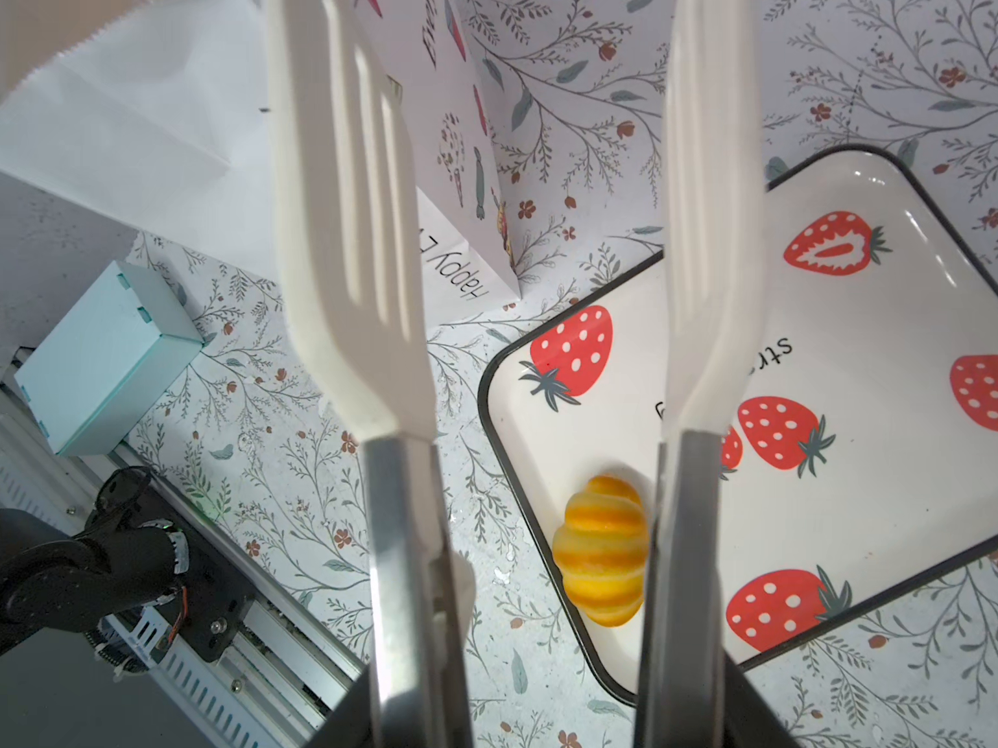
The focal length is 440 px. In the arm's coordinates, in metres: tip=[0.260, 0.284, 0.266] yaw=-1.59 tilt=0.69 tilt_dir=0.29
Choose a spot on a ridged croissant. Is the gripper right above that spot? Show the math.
Ridged croissant: at (602, 536)
Going straight down, the gripper lands at: (548, 626)
Offset right in the image ≈ -0.014 m (measured parallel to the ground, though from here the point appears right of the landing spot)
Offset up in the image ≈ -0.010 m (measured parallel to the ground, though from here the point appears above the landing spot)
Image right, in the arm's axes = (cos(yaw), sin(yaw)) = (cos(-1.59), sin(-1.59)) = (-0.019, -1.000)
Image up, in the arm's axes = (-sin(yaw), cos(yaw)) = (1.000, -0.019)
Move = offset right × image right + offset up × image up = -0.014 × (-0.019, -1.000) + (-0.010) × (1.000, -0.019) = (-0.010, 0.014) m
New position = tip + move = (0.260, 0.284) + (-0.010, 0.014) = (0.250, 0.298) m
Length of the move = √((-0.010)² + 0.014²) = 0.017 m
Lined up (within 0.02 m)? 0.017 < 0.02, so yes
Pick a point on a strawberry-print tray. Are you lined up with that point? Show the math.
Strawberry-print tray: at (917, 439)
Going straight down, the gripper lands at: (548, 626)
Offset right in the image ≈ 0.196 m
Offset up in the image ≈ 0.049 m
Image right, in the arm's axes = (cos(yaw), sin(yaw)) = (cos(-1.59), sin(-1.59)) = (-0.019, -1.000)
Image up, in the arm's axes = (-sin(yaw), cos(yaw)) = (1.000, -0.019)
Move = offset right × image right + offset up × image up = 0.196 × (-0.019, -1.000) + 0.049 × (1.000, -0.019) = (0.045, -0.197) m
New position = tip + move = (0.260, 0.284) + (0.045, -0.197) = (0.305, 0.087) m
Length of the move = √(0.045² + (-0.197)²) = 0.202 m
Lined up (within 0.02 m)? 0.202 ≥ 0.02, so no
